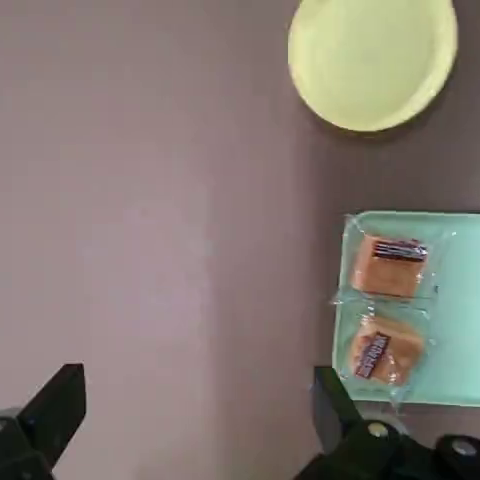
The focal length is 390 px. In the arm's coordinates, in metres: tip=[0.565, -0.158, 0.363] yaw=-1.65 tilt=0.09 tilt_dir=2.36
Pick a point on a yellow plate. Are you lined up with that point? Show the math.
Yellow plate: at (370, 60)
Where the gripper would land: (236, 230)
Offset right in the picture: about 0.159 m
Offset up in the picture: about 0.203 m
Picture right, in the arm's axes = (cos(yaw), sin(yaw)) = (cos(-1.65), sin(-1.65)) = (-0.079, -0.997)
Picture up, in the arm's axes = (-sin(yaw), cos(yaw)) = (0.997, -0.079)
Move = offset right * picture right + offset up * picture up = 0.159 * (-0.079, -0.997) + 0.203 * (0.997, -0.079) = (0.190, -0.175) m
Goal = tip + move = (0.565, -0.158) + (0.190, -0.175) = (0.755, -0.333) m
Length of the move = sqrt(0.190^2 + (-0.175)^2) = 0.258 m
Lined up (within 0.02 m)? 0.258 >= 0.02, so no
